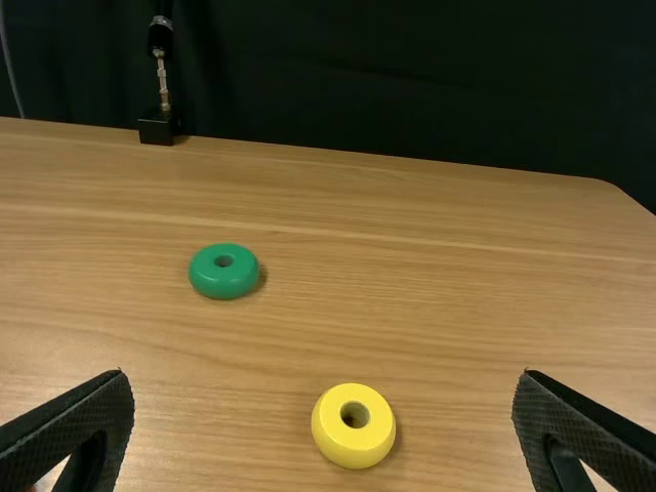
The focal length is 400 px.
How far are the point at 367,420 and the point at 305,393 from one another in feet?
0.163

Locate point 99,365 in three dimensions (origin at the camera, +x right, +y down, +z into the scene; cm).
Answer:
(-14.6, 7.8, 26.0)

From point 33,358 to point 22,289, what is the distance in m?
0.077

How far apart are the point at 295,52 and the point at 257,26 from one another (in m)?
0.071

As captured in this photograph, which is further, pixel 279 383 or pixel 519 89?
pixel 519 89

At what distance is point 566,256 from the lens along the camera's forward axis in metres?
0.426

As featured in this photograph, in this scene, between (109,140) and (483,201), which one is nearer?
(483,201)

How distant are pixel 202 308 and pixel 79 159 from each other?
0.325 meters

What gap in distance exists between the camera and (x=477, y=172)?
1.933 ft

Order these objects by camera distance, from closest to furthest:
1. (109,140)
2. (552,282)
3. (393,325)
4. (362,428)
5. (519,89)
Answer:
(362,428)
(393,325)
(552,282)
(109,140)
(519,89)

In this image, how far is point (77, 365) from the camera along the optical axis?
0.259m

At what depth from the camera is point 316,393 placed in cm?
26.0

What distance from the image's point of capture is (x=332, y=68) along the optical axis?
64.8 centimetres

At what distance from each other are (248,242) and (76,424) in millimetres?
317

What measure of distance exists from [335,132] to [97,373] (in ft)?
1.830

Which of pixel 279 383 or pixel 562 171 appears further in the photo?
pixel 562 171

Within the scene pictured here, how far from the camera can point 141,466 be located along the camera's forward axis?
212mm

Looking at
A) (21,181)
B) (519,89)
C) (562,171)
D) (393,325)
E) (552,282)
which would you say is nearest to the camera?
(393,325)

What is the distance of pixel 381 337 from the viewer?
30.6cm

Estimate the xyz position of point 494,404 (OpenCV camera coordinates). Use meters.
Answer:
(0.117, 0.106, 0.267)

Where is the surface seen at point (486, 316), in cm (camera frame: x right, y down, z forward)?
(14.0, 5.8, 33.6)

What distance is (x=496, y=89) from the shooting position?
2.111 ft

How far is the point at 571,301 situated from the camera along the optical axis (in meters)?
0.363
